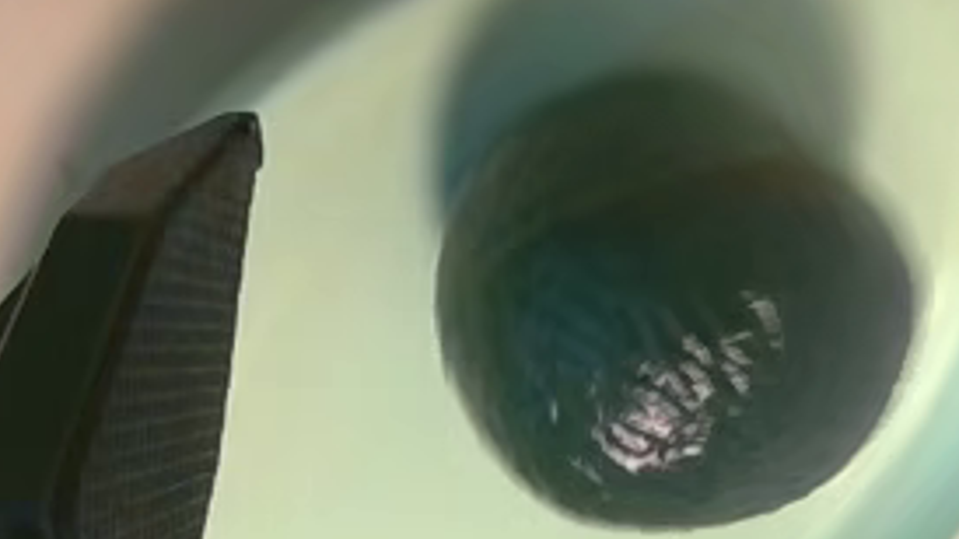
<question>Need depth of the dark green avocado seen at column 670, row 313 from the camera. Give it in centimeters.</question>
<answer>16.6 cm</answer>
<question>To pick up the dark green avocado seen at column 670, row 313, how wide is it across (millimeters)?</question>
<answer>62 mm</answer>
